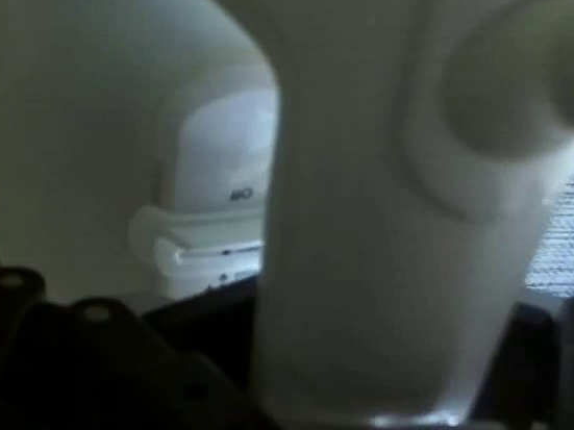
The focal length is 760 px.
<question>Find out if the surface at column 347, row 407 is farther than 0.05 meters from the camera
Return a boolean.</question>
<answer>True</answer>
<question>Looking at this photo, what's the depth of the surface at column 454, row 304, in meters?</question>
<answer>0.096</answer>
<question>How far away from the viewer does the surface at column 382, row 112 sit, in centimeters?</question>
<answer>8.1</answer>
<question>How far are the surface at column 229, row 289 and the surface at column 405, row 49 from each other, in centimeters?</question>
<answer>6.5</answer>
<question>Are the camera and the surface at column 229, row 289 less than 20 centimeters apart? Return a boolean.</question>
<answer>True</answer>
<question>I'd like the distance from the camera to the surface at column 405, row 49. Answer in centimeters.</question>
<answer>7.7</answer>
